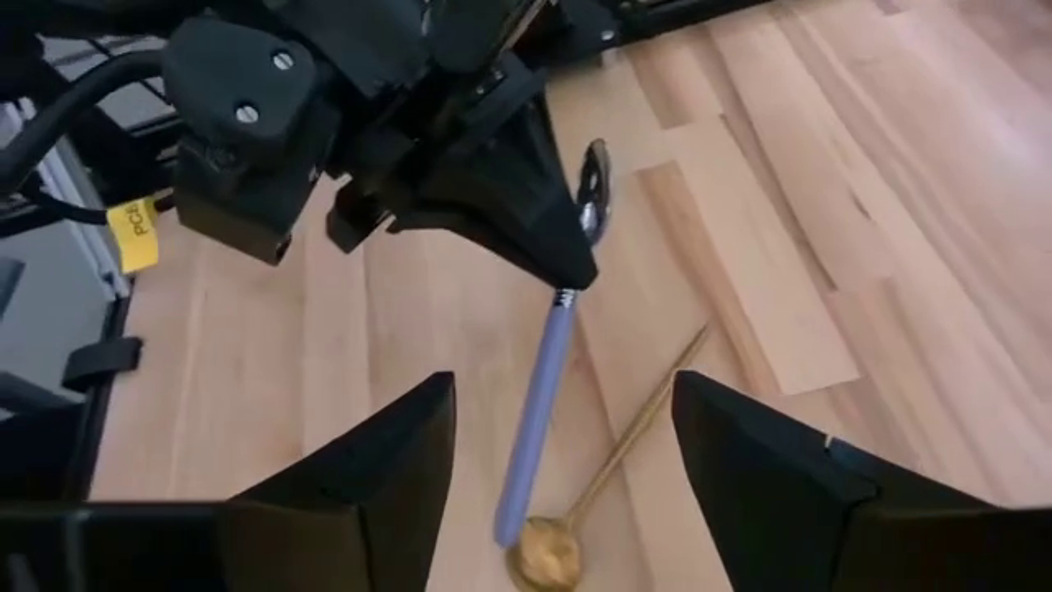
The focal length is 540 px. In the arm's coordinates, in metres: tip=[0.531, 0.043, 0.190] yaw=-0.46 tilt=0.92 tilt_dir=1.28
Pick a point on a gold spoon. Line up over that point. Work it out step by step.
Gold spoon: at (579, 510)
Where the gripper would land: (626, 525)
Error right in the picture: about -0.023 m
Error up in the picture: about 0.009 m
Picture right, in the arm's axes = (cos(yaw), sin(yaw)) = (cos(-0.46), sin(-0.46)) = (0.896, -0.444)
Picture up, in the arm's axes = (-sin(yaw), cos(yaw)) = (0.444, 0.896)
Move = error right * picture right + error up * picture up = -0.023 * (0.896, -0.444) + 0.009 * (0.444, 0.896) = (-0.017, 0.018) m
Goal = tip + move = (0.531, 0.043) + (-0.017, 0.018) = (0.514, 0.061) m
Distance to move = sqrt((-0.017)^2 + 0.018^2) = 0.025 m
Lined up before the move (within 0.02 m)? 0.025 >= 0.02, so no
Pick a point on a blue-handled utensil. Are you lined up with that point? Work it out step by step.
Blue-handled utensil: at (538, 405)
Where the gripper would land: (626, 525)
Error right in the picture: about -0.022 m
Error up in the picture: about 0.025 m
Picture right, in the arm's axes = (cos(yaw), sin(yaw)) = (cos(-0.46), sin(-0.46)) = (0.896, -0.444)
Picture up, in the arm's axes = (-sin(yaw), cos(yaw)) = (0.444, 0.896)
Move = error right * picture right + error up * picture up = -0.022 * (0.896, -0.444) + 0.025 * (0.444, 0.896) = (-0.009, 0.032) m
Goal = tip + move = (0.531, 0.043) + (-0.009, 0.032) = (0.522, 0.075) m
Distance to move = sqrt((-0.009)^2 + 0.032^2) = 0.033 m
Lined up (within 0.02 m)? 0.033 >= 0.02, so no
